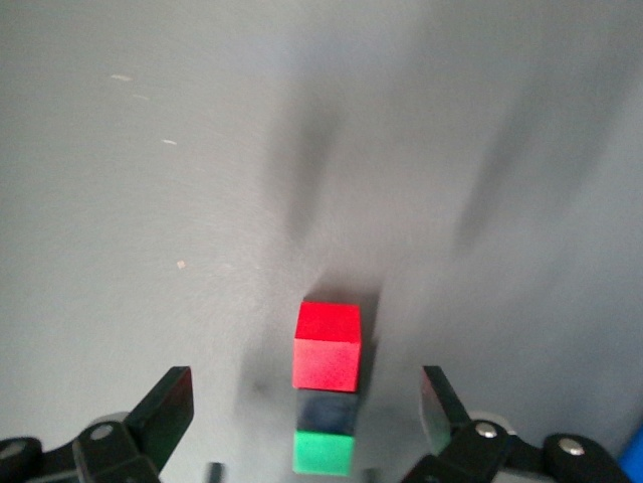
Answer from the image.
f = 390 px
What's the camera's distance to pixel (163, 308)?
23.5 cm
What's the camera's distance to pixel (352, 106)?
18.8 cm
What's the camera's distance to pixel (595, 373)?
23.5 cm
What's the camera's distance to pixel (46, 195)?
21.3 cm
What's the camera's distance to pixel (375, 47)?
17.8 cm
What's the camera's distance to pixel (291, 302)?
22.9 cm
